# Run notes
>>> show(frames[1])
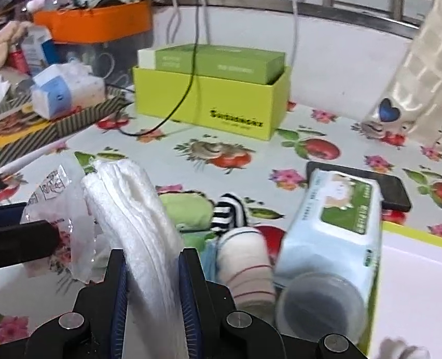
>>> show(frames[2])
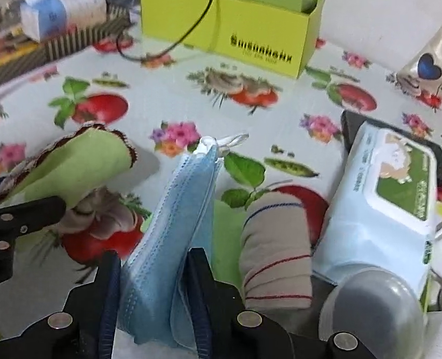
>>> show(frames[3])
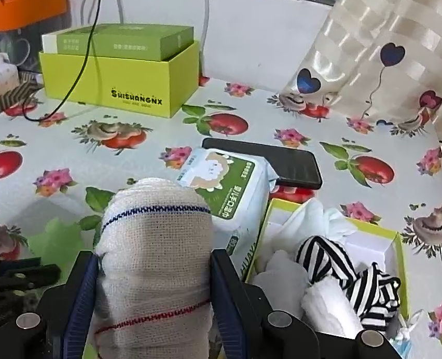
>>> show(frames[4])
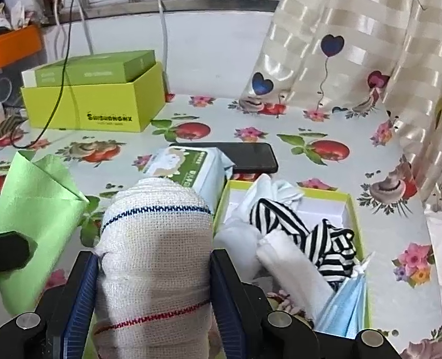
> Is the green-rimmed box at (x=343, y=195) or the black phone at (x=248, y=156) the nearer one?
The green-rimmed box.
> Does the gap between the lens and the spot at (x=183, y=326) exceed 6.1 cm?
Yes.
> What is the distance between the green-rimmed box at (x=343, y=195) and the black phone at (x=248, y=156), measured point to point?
~16.7 cm.
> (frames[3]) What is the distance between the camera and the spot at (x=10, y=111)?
~48.8 cm.
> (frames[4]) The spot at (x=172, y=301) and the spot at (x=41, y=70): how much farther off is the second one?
~41.9 cm.
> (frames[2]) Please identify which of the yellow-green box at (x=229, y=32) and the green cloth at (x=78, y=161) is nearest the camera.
The green cloth.
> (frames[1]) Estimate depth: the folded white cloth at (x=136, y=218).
~11.8 cm.
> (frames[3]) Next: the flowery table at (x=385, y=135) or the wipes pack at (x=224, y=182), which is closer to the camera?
The wipes pack.
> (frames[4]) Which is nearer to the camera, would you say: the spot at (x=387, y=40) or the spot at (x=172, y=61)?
The spot at (x=387, y=40).
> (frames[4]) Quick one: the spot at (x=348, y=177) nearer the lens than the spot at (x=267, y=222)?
No.
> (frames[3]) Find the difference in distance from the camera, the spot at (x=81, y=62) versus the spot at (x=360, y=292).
~23.0 cm.
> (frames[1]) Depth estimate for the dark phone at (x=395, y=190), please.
~42.3 cm.
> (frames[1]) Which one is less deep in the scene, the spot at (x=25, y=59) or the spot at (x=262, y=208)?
The spot at (x=262, y=208).
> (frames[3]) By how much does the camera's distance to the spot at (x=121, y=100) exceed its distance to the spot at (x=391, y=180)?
~7.2 cm.
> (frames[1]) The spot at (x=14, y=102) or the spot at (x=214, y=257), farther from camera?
The spot at (x=14, y=102).
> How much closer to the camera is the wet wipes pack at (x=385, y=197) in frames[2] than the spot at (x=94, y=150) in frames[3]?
21.1 cm.
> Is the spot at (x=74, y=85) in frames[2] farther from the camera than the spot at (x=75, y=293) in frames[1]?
Yes.
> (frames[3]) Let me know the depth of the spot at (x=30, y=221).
~30.8 cm.
